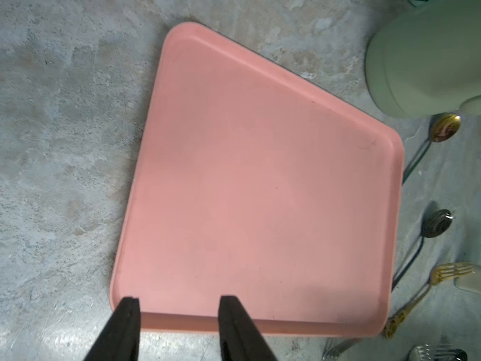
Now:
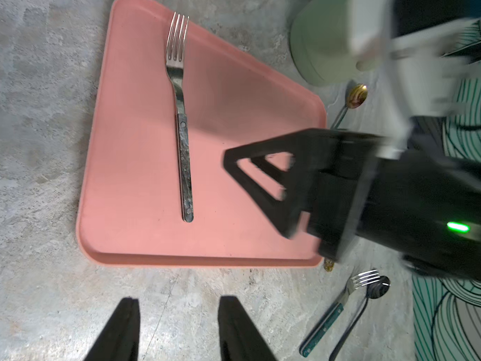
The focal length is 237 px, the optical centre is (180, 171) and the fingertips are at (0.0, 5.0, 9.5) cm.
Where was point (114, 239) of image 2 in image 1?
[148, 297]
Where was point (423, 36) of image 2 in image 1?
out of view
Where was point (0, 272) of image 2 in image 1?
[33, 328]
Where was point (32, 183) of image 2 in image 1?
[69, 235]
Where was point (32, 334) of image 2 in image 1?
out of view
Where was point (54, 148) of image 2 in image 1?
[94, 197]
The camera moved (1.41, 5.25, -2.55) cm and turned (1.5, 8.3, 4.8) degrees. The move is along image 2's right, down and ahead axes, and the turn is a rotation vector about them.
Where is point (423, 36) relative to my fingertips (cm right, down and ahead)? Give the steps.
Same point in image 1: out of view, so can't triangulate
Depth by eye ≈ 12.4 cm
Right of the camera ≈ 12.8 cm
Down from the camera ≈ -6.7 cm
From the fingertips = (right, down, depth) - fingertips = (12.8, -6.7, 12.4) - (0.0, 5.0, 9.5) = (12.8, -11.7, 2.9) cm
Is that point where the fingertips would close? no
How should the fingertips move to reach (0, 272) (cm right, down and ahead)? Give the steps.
Same point in image 1: (33, 328)
Lens distortion: small
With the camera's turn undone = (33, 328) rotated by (-1.5, -8.3, -4.8) degrees = (-7, 370)
Parallax in y = 370 - 272 = 98 px
Pixels from centre = 370 - 171 = 199 px
Depth = (focal length · move down - pixels from centre · move ahead) / parallax = (237 · 5.25 - 199 · (-2.55)) / 98 = (1244.25 - (-507.45)) / 98 = 1751.7 / 98 = 17.9 cm
Right of the camera ≈ -13.6 cm
Down from the camera ≈ 7.2 cm
From the fingertips = (right, down, depth) - fingertips = (-13.6, 7.2, 17.9) - (0.0, 5.0, 9.5) = (-13.6, 2.2, 8.4) cm
Is that point where the fingertips would close? no
